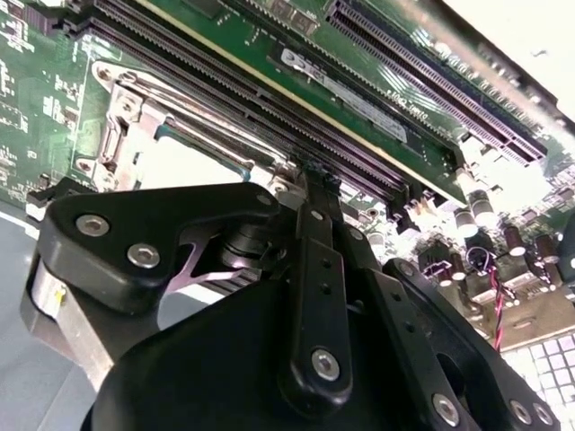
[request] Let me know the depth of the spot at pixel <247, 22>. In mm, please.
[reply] 105
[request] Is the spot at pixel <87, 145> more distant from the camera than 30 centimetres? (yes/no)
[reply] No.
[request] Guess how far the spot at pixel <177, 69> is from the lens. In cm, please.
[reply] 12.6
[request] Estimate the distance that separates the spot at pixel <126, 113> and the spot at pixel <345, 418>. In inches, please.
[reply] 5.1
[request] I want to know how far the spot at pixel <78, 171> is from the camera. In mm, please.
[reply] 176
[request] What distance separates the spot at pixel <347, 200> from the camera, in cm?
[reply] 16.3
